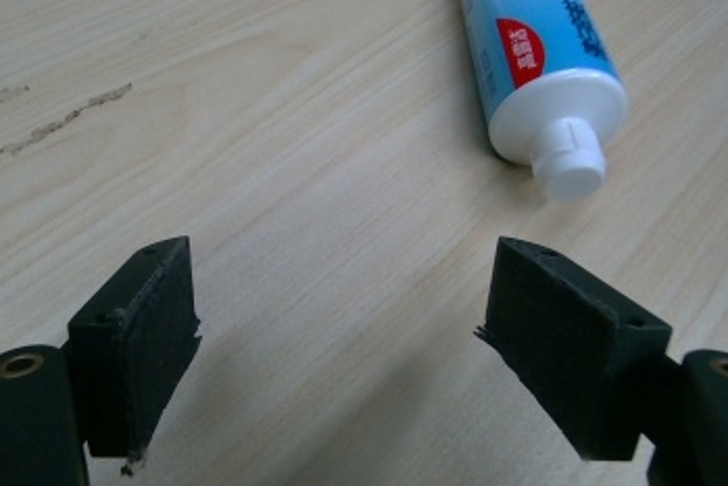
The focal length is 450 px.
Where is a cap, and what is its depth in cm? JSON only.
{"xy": [568, 159], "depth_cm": 12.1}
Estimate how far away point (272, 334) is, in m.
0.121
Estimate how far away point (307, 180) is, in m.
0.147
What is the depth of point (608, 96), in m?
0.125
